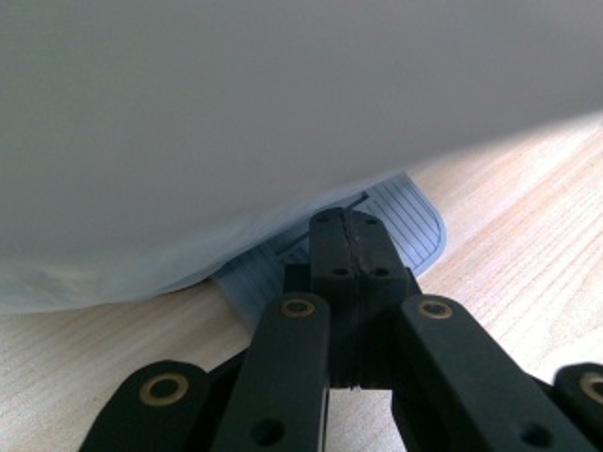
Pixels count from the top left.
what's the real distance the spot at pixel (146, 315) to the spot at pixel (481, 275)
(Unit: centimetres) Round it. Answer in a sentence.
The spot at pixel (481, 275) lies at a distance from the spot at pixel (146, 315) of about 10 cm.
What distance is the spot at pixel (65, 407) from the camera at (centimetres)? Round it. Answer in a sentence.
Relative to the camera, the spot at pixel (65, 407) sits at a depth of 10 cm.
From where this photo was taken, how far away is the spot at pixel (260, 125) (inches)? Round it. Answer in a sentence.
The z-distance from the camera to the spot at pixel (260, 125) is 5 in.
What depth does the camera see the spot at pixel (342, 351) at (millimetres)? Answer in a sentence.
The spot at pixel (342, 351) has a depth from the camera of 79 mm.
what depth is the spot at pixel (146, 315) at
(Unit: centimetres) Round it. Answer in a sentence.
In camera coordinates, the spot at pixel (146, 315) has a depth of 11 cm.
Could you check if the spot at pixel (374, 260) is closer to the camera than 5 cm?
No.
